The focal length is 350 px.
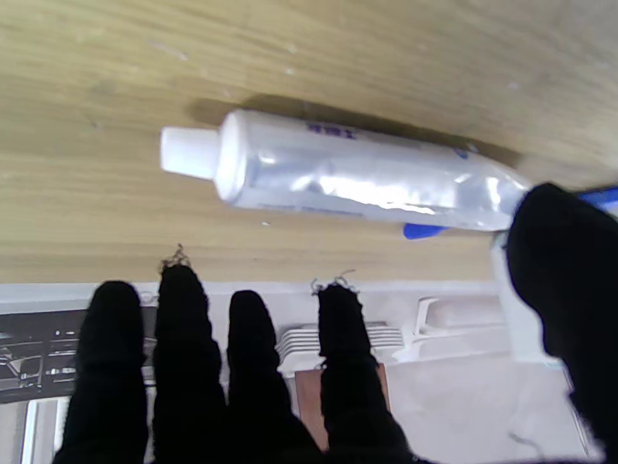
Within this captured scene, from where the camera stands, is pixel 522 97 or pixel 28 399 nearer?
pixel 522 97

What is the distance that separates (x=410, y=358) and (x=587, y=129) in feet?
1.671

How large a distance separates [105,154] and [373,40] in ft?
0.365

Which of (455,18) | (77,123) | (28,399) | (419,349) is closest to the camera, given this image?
(455,18)

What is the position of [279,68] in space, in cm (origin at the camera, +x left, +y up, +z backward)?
(0.9, 4.8, -10.5)

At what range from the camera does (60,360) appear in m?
0.420

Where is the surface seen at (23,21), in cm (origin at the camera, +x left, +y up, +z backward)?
(6.6, 4.9, -7.9)

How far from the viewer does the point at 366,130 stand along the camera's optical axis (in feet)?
0.470

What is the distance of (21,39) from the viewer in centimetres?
8.4

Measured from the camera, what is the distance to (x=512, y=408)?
702 millimetres

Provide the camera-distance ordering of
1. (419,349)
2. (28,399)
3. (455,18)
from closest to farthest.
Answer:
(455,18) → (28,399) → (419,349)

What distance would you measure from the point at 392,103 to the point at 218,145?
2.51 inches

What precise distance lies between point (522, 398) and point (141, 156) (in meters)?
0.846

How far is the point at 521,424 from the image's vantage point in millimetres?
700

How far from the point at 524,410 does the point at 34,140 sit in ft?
2.897

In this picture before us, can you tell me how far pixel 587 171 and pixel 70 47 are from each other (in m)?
0.257

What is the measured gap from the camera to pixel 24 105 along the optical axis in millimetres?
106

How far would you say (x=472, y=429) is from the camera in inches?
25.41

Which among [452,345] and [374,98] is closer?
[374,98]

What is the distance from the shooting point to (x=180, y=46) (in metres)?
0.092

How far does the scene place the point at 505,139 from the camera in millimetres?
165

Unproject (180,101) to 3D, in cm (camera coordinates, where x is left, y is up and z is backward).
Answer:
(4.2, 4.3, -11.5)

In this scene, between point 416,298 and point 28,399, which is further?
point 416,298
